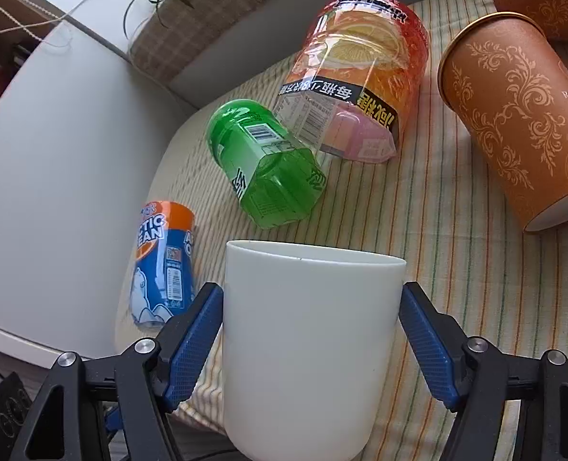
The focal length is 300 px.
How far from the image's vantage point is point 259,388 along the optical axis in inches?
3.51

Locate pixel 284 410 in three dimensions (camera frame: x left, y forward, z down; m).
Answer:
(0.001, 0.086, 0.061)

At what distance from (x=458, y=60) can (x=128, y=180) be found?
597 millimetres

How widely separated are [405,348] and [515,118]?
115 millimetres

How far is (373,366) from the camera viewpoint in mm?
93

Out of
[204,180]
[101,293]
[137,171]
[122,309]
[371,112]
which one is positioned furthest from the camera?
[137,171]

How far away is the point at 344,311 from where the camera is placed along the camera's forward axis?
0.085 m

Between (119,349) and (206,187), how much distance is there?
30.2 cm

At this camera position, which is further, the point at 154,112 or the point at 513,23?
the point at 154,112

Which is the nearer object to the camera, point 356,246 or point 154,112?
point 356,246

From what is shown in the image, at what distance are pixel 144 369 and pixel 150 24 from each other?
0.585 meters

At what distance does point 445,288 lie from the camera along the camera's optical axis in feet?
0.415

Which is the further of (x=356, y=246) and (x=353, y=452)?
(x=356, y=246)

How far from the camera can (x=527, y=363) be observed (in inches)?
2.27

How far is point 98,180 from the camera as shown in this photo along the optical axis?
49.3cm

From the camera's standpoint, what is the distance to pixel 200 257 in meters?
0.290

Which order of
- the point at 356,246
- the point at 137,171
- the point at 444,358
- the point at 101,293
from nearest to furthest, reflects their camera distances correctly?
the point at 444,358, the point at 356,246, the point at 101,293, the point at 137,171

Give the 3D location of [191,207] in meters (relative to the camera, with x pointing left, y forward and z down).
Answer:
(0.112, 0.344, -0.026)

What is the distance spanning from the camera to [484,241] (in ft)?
0.391

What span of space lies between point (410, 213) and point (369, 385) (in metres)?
0.099

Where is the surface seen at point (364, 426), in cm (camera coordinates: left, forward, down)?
(-3.0, 9.5, 7.9)

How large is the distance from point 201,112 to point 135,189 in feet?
0.708

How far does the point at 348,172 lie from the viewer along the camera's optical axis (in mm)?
197
